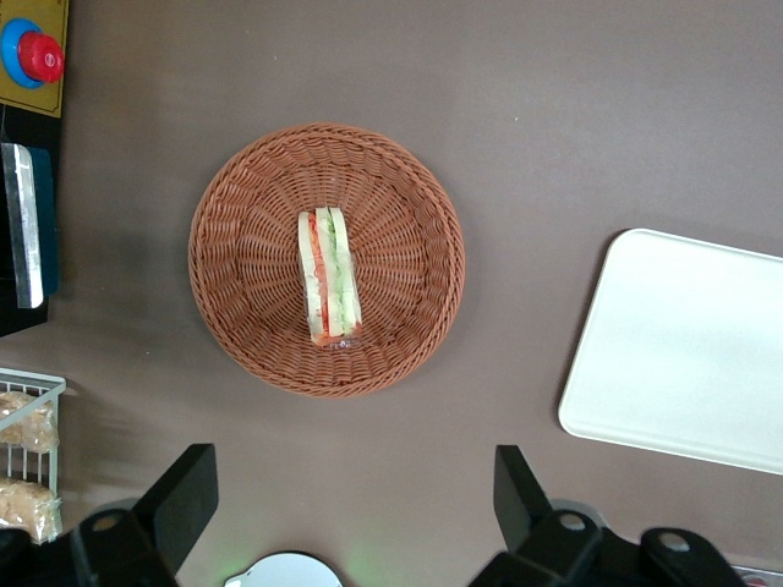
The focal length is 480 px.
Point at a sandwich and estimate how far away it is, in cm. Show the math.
Pixel: (328, 292)
Endpoints: (303, 278), (353, 272)
Apparent size = √((353 − 303)² + (278 − 272)²) = 50 px
Physical size ≈ 4.9 cm
Distance = focal length × physical size ÷ apparent size = 480 × 4.9 ÷ 50 = 47.0 cm
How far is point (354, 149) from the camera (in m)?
0.485
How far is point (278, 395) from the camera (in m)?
0.597
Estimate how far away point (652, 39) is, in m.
0.495
